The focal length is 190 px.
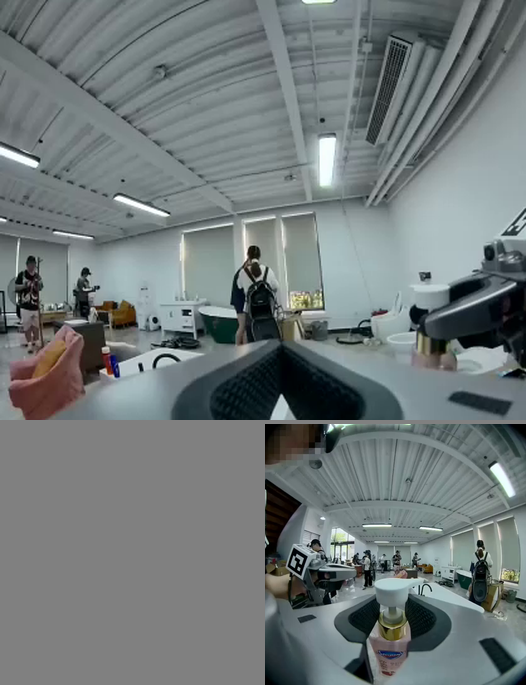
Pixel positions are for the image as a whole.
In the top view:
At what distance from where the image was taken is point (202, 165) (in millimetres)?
2776

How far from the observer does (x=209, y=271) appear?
164.21 inches

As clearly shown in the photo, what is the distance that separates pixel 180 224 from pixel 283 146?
3.375m

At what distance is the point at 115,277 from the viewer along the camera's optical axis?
4.685m

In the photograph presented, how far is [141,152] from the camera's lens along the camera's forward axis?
1991 millimetres

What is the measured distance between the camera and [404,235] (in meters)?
2.823

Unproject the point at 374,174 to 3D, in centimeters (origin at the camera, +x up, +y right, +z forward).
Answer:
(69.8, 197.0, 314.1)

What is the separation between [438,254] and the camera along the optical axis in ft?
6.017

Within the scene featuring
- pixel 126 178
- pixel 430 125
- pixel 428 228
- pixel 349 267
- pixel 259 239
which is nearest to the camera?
pixel 430 125

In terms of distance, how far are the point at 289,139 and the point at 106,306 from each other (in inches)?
247.20

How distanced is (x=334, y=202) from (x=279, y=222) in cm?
123.3

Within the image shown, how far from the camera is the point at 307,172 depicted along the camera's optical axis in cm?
275.6

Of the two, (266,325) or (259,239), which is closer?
(266,325)

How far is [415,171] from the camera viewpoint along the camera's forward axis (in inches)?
87.22

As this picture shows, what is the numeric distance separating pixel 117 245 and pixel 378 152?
683.9 cm

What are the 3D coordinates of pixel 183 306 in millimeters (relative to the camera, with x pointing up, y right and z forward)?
(-2001, -1750, 3551)

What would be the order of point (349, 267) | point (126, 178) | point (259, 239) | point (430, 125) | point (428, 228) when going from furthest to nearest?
point (259, 239), point (349, 267), point (126, 178), point (428, 228), point (430, 125)

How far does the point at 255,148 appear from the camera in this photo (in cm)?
250.3

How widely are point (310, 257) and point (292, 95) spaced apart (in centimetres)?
299.8

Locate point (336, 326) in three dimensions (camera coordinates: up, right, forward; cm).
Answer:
(-219.9, 141.2, 300.4)

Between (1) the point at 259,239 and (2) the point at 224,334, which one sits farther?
(1) the point at 259,239

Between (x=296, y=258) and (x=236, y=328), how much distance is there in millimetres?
1815

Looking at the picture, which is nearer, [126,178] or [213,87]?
[213,87]
